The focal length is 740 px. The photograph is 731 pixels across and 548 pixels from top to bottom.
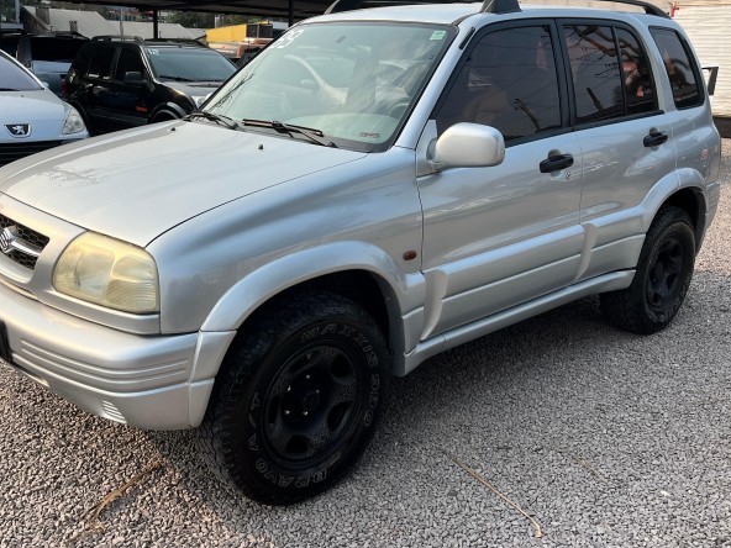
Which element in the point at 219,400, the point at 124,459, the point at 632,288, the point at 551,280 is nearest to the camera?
the point at 219,400

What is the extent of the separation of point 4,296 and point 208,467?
1001 millimetres

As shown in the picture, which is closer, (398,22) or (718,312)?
(398,22)

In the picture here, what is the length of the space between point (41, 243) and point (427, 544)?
68.3 inches

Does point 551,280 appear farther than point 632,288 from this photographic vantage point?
No

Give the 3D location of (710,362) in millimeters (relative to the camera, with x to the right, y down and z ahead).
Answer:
(1948, 496, 4213)

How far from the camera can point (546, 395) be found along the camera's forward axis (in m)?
3.73

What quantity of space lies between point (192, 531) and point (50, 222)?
120 cm

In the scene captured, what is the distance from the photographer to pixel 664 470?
123 inches

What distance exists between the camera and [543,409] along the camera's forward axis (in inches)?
141

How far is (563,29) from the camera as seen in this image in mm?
3720

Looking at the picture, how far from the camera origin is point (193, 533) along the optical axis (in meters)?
2.61

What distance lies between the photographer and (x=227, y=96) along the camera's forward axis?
12.4 ft

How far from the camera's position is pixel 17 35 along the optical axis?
14370 mm

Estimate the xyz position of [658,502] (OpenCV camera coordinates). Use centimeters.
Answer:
(113, 88, 290)

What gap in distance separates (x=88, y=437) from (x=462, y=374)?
6.10 ft

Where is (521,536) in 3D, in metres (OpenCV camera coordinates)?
(0.56, 0.93, 2.68)

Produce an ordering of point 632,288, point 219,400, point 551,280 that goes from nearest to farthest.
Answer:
point 219,400 → point 551,280 → point 632,288

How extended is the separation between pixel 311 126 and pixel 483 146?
799 mm

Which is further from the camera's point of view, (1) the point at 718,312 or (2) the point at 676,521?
(1) the point at 718,312

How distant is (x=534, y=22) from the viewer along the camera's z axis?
3571mm

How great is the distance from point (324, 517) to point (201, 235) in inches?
45.3

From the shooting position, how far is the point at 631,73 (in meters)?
4.10
